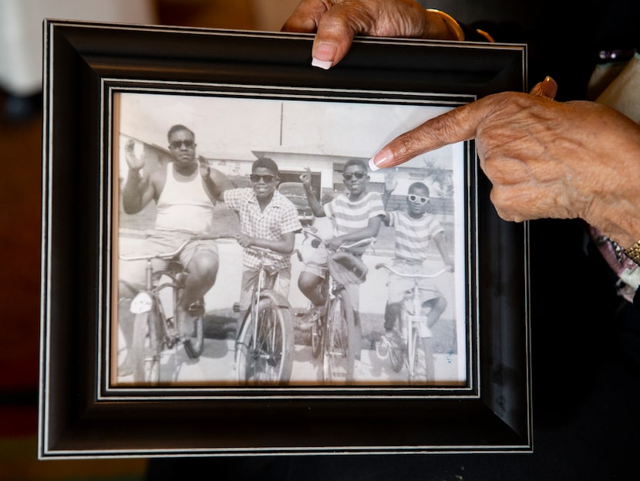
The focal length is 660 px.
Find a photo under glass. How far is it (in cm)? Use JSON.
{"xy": [277, 308], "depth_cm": 46.4}
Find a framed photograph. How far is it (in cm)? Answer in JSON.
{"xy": [274, 252], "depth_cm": 46.3}
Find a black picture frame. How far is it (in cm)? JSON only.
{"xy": [250, 409], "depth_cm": 45.9}
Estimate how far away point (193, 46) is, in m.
0.452
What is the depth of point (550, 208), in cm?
45.3
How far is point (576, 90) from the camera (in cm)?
58.2
